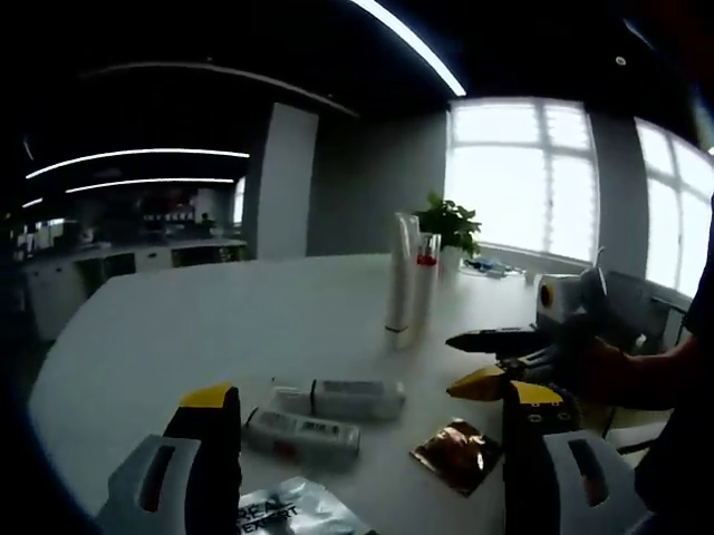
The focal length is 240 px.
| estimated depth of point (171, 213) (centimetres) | 335 |
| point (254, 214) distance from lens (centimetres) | 251 |
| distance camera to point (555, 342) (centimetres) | 18 |
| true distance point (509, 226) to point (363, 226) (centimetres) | 186 |
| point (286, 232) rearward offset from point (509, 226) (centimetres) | 73 |
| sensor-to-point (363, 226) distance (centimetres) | 313 |
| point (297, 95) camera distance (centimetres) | 212 |
